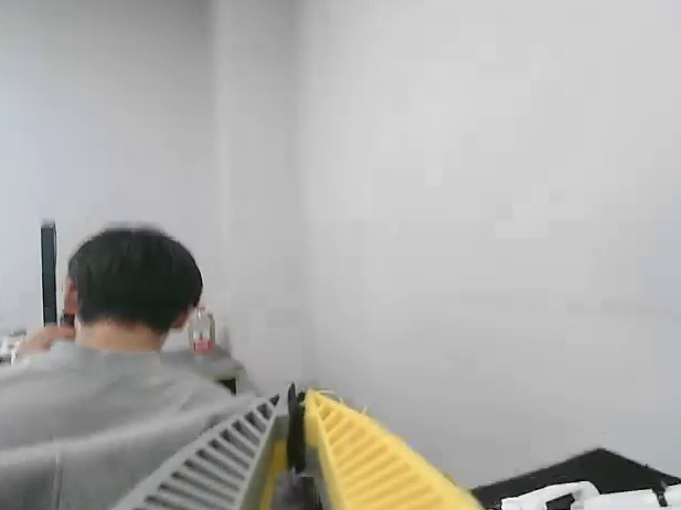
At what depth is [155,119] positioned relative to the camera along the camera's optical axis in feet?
7.748

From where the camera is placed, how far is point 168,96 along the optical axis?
2.383m

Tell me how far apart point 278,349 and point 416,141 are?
1.119 m

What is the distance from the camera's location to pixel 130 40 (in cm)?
235.8

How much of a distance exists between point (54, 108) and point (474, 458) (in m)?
2.240

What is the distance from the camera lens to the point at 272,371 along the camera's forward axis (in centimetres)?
206.0

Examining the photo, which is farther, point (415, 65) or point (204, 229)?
point (204, 229)

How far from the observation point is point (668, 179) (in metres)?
0.784

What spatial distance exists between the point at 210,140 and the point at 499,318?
5.789 feet

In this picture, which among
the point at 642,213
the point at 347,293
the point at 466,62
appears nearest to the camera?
the point at 642,213

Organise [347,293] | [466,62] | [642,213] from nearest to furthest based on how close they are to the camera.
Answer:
[642,213]
[466,62]
[347,293]

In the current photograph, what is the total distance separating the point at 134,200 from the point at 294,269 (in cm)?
83.7

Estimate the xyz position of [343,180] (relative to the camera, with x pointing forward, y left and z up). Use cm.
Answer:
(186.3, -1.2, 27.7)

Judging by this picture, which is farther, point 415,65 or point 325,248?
point 325,248

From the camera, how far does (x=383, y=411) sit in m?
1.593

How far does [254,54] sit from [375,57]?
2.184 ft

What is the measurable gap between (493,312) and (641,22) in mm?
613

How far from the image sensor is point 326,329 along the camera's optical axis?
2.014m

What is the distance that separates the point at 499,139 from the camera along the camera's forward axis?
1.123 meters

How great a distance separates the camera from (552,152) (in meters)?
0.990

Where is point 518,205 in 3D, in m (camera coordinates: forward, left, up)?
(1.071, -0.374, 0.103)

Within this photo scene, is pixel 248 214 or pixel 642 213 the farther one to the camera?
pixel 248 214

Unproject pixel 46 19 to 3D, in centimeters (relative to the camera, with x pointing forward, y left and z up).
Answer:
(226.7, 135.4, 108.7)
